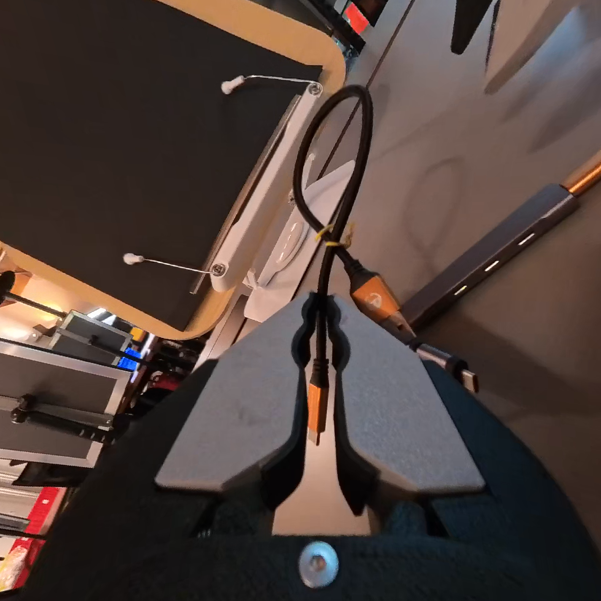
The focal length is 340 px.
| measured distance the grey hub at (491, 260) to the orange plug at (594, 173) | 0.051 metres |
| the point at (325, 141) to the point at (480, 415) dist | 0.608 metres |
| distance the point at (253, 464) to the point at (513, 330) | 0.131 metres |
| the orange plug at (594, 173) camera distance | 0.141 metres |
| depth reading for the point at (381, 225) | 0.293 metres |
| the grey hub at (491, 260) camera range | 0.163 metres |
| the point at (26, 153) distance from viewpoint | 0.371 metres |
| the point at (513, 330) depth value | 0.143 metres |
